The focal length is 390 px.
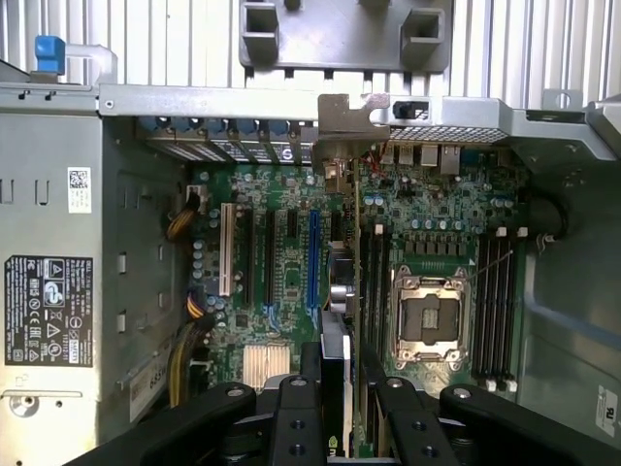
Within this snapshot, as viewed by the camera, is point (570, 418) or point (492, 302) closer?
point (570, 418)

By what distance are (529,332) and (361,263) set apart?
0.17 metres

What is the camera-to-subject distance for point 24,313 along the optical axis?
22.1 cm

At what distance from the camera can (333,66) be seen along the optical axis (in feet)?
1.22

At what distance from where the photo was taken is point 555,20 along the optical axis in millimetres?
375

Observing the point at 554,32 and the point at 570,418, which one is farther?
the point at 554,32

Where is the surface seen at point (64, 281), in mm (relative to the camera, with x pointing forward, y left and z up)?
(220, 143, -25)

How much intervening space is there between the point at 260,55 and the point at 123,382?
0.982 feet

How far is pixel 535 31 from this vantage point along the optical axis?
1.231 ft

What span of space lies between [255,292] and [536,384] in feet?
0.90

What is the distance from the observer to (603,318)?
0.888ft

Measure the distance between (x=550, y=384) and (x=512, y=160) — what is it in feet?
0.67

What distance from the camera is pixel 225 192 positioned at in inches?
14.14

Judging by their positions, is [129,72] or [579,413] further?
[129,72]

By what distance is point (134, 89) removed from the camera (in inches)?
8.25

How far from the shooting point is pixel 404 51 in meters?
0.36

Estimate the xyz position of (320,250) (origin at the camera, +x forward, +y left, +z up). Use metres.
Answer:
(0.361, -0.009, -0.013)

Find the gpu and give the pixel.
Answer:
[337,285]
